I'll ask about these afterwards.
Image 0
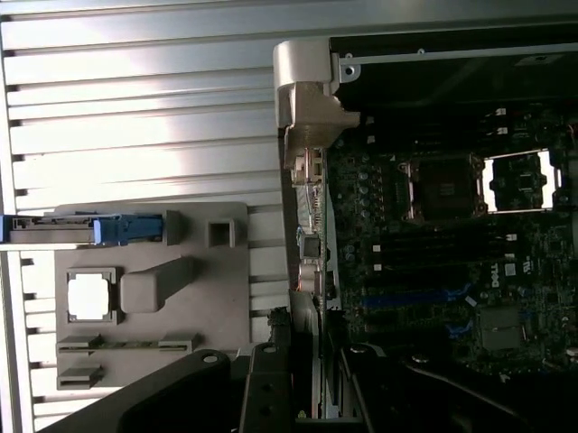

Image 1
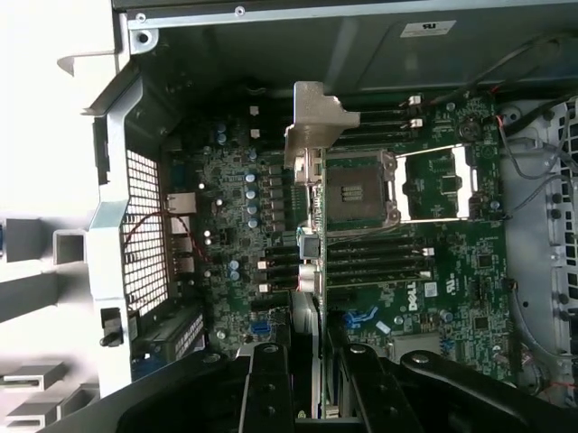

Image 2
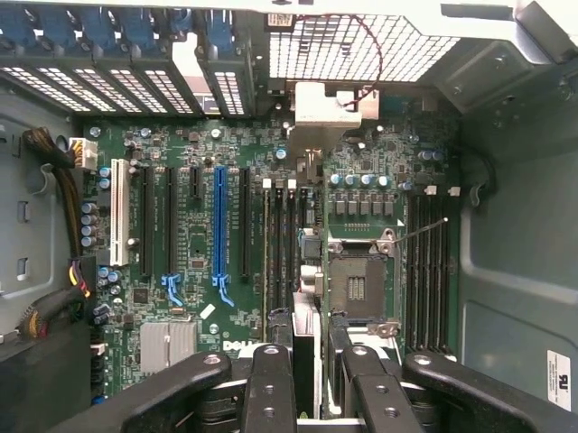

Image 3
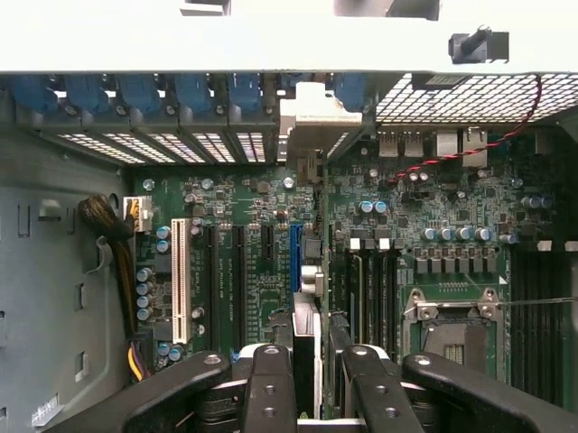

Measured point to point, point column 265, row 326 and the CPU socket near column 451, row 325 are 14 cm apart.
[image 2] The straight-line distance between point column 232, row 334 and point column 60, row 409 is 13 cm.
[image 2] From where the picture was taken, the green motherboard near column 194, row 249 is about 30 cm away.
